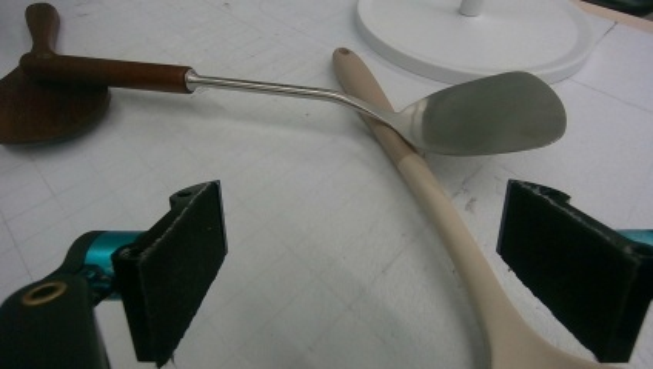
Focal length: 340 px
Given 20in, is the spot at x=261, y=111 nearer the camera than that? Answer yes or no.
Yes

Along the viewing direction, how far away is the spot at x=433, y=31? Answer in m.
0.282m

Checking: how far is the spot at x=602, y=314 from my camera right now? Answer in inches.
2.6in

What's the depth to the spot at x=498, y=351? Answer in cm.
12.6cm

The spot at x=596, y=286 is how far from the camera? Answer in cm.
6.6cm

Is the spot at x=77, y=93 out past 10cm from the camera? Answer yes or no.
Yes

